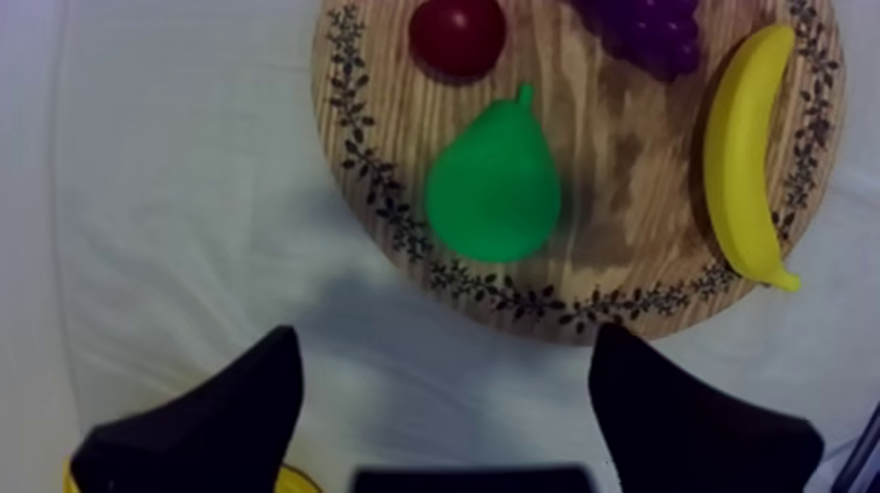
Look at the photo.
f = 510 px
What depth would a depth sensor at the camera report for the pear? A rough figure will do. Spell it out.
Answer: Two hundred thirty-eight millimetres.
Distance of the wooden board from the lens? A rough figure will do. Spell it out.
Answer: Two hundred eighty-nine millimetres.
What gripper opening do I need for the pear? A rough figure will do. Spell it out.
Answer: Sixty-five millimetres.
